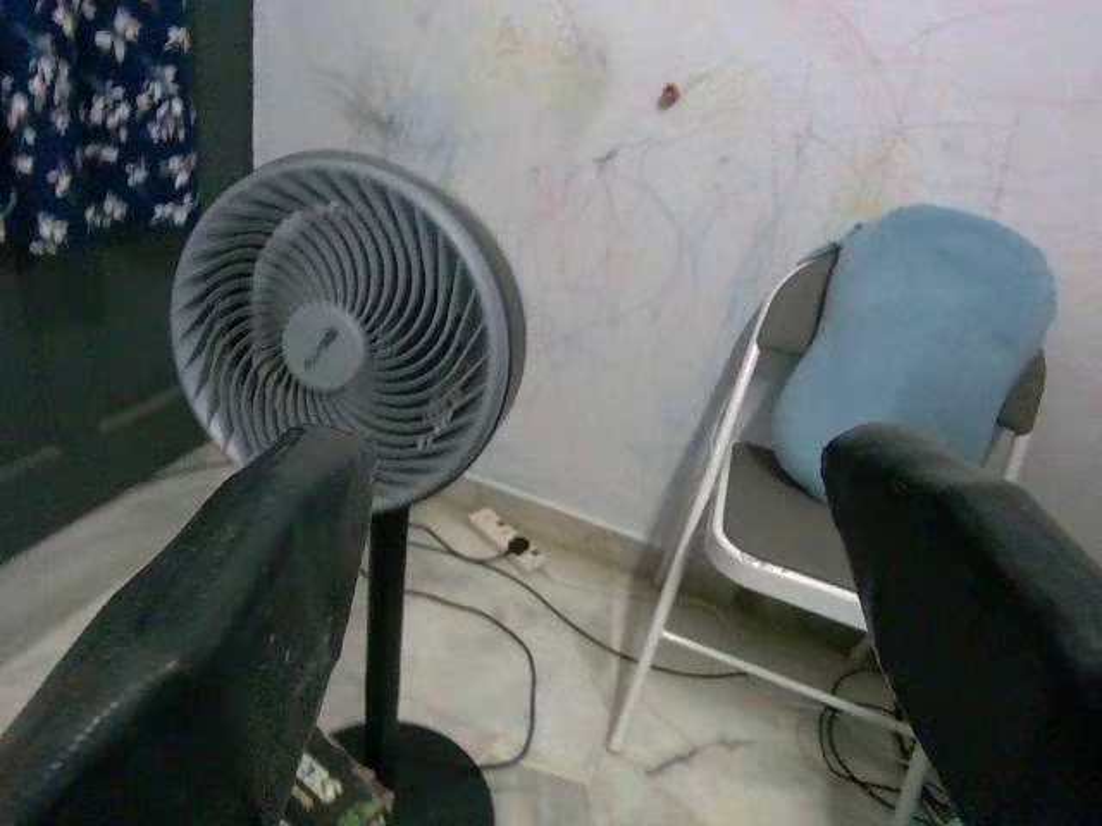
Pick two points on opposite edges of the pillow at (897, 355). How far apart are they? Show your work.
True size ≈ 24.8 cm
Endpoints: (821, 323), (1003, 400)
Apparent size = √((1003 − 821)² + (400 − 323)²) = 198 px
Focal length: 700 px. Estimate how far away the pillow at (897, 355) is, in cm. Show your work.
Distance = focal length × true size ÷ apparent size = 700 × 24.8 ÷ 198 = 87.7 cm
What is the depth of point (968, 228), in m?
0.915
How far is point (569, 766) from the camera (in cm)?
93.7
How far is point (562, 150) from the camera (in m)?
1.093
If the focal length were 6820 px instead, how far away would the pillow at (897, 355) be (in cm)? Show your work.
Distance = focal length × true size ÷ apparent size = 6820 × 24.8 ÷ 198 = 854.2 cm
